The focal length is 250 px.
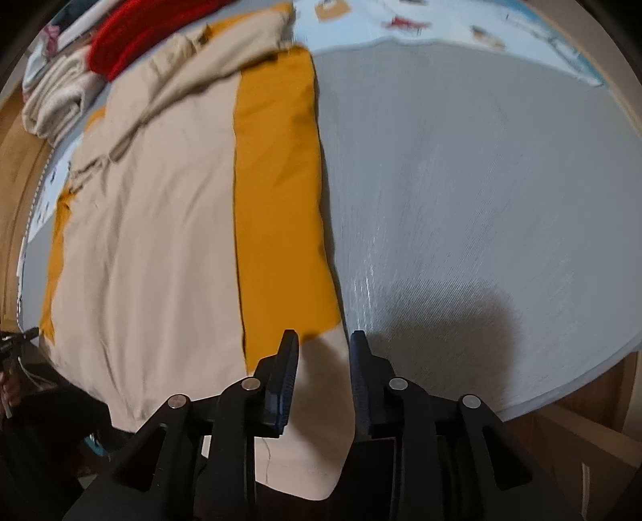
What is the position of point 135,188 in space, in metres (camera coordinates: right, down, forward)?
(-0.211, -0.094, 0.211)

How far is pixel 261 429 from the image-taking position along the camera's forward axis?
0.223 feet

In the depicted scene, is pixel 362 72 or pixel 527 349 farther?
pixel 362 72

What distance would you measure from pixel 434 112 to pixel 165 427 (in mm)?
263

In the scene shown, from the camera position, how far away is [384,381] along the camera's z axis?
0.08m

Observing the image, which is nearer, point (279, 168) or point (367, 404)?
point (367, 404)

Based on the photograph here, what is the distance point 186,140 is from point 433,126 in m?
0.24

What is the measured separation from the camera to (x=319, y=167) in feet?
0.55

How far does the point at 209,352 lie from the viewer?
0.536 feet

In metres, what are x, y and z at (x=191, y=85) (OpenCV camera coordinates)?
(-0.176, -0.254, 0.229)

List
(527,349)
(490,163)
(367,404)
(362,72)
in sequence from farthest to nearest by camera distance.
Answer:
(362,72)
(490,163)
(527,349)
(367,404)

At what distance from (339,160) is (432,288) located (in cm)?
11.6

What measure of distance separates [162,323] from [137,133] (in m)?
0.30

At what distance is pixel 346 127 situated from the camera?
0.18m

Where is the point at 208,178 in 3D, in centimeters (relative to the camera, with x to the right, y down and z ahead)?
(-9.8, -8.1, 18.8)

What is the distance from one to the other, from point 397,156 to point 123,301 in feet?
0.94

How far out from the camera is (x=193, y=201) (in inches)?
7.35

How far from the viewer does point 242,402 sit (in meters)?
0.07

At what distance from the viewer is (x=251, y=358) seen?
153 millimetres

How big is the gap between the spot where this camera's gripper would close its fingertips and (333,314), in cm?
2.1

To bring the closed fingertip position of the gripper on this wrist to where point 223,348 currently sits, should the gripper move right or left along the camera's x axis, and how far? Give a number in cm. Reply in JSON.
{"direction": "left", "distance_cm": 7.1}

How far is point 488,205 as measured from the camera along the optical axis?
148 mm

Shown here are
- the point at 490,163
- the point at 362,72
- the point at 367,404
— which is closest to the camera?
the point at 367,404

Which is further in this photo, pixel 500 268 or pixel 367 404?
pixel 500 268

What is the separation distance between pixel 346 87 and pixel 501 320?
239 millimetres

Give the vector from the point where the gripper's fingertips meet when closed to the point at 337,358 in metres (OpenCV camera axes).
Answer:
(0.008, 0.016, 0.015)

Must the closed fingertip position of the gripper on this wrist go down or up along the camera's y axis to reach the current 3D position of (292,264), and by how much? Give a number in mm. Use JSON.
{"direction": "up", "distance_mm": 41}
